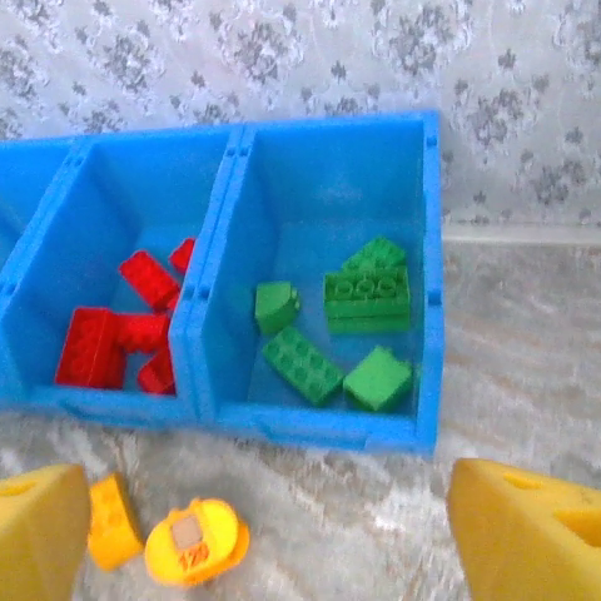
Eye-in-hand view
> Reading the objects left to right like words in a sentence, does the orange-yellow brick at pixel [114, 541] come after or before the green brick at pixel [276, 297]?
before
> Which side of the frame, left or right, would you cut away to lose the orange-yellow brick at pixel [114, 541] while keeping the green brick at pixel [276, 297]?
left
